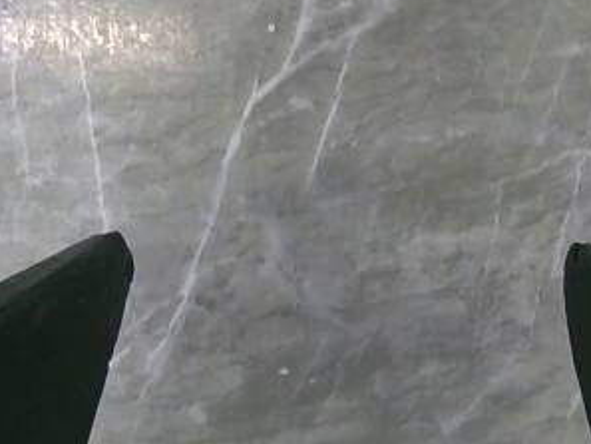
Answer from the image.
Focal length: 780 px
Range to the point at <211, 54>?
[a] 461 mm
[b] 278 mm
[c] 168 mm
[b] 278 mm
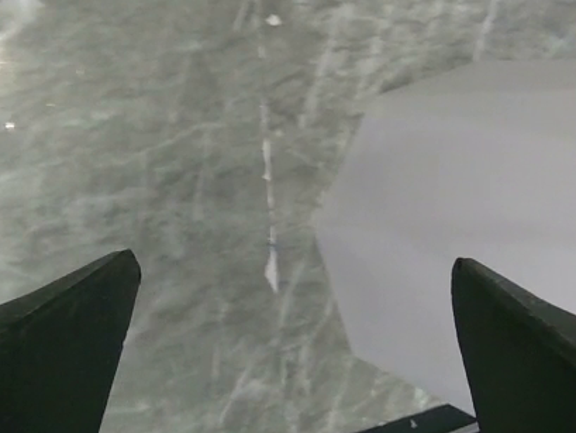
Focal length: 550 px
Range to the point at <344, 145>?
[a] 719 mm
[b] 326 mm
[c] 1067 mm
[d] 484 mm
[b] 326 mm
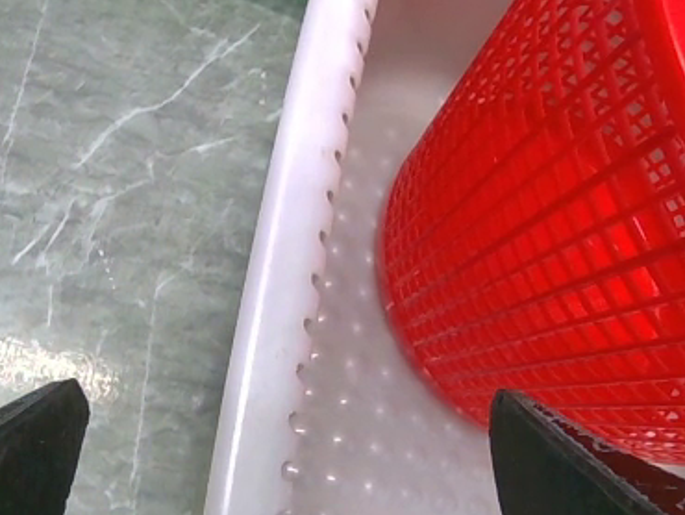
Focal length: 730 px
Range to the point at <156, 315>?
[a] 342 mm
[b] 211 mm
[a] 342 mm
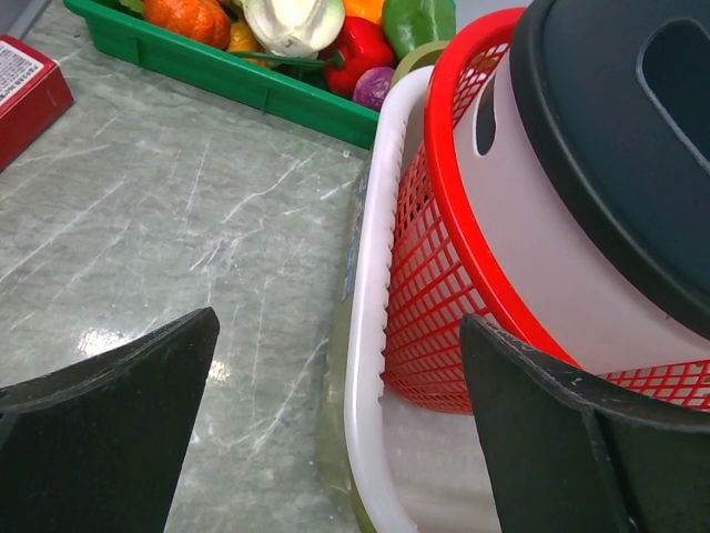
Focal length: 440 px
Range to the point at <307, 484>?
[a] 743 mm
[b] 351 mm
[b] 351 mm
